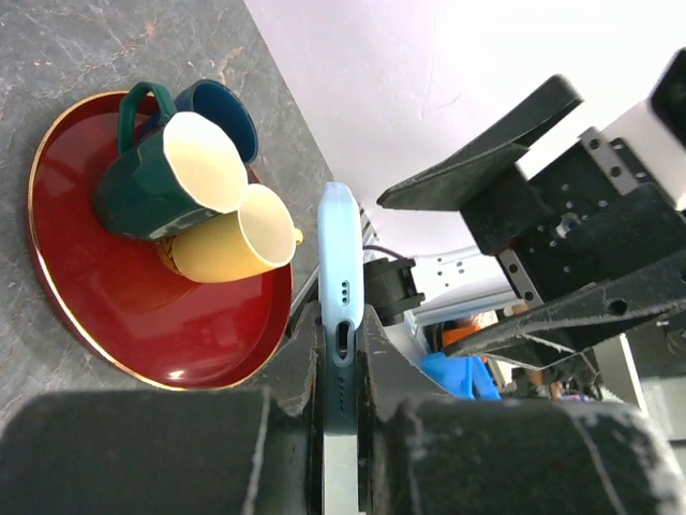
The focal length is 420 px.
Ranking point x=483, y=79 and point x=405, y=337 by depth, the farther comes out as point x=405, y=337.
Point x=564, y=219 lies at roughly 25.3 centimetres from the camera.
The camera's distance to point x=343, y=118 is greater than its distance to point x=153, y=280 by 39.0 centimetres.
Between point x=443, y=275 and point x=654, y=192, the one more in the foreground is point x=654, y=192.
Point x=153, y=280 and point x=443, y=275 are 34.6 centimetres apart.
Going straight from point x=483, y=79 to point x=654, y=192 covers 55.9 centimetres.
